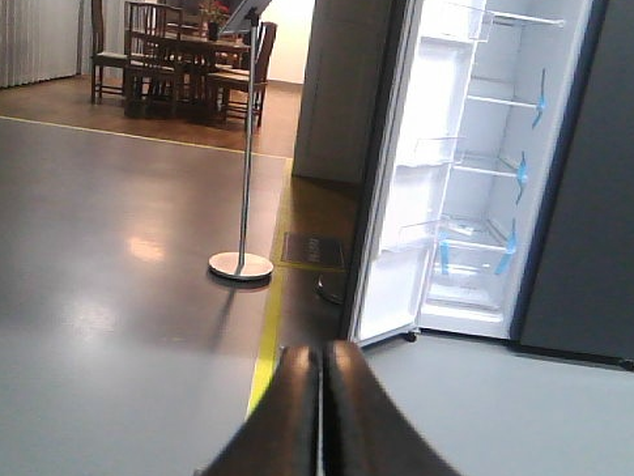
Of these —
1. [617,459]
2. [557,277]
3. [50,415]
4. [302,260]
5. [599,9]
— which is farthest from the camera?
[302,260]

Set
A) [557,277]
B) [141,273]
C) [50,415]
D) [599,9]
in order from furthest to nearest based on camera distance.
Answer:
[141,273]
[557,277]
[599,9]
[50,415]

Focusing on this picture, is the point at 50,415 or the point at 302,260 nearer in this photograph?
the point at 50,415

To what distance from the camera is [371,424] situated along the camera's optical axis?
0.087m

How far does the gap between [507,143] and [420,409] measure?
3.847ft

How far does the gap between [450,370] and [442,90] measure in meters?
0.891

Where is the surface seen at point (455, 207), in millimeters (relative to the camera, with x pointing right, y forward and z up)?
(568, 2639, 125)

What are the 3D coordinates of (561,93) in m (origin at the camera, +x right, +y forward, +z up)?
(0.790, 2.085, 0.467)

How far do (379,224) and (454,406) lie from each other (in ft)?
1.884

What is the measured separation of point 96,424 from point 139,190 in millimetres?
2193

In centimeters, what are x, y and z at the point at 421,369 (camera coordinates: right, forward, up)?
(33.7, 208.9, -42.3)

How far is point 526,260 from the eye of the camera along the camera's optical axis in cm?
224.4

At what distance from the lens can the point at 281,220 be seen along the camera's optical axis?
347.6cm

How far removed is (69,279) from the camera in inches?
93.96

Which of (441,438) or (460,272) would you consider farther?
(460,272)

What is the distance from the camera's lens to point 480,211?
264.8 centimetres

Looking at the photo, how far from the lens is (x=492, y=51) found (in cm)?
249.7

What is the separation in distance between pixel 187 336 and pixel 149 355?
16.5cm

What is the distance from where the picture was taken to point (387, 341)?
7.339ft

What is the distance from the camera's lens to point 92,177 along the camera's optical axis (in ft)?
12.358

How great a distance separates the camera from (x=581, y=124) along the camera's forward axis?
203.5cm

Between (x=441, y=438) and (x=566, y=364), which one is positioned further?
(x=566, y=364)

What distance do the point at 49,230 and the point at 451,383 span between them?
1.845 metres
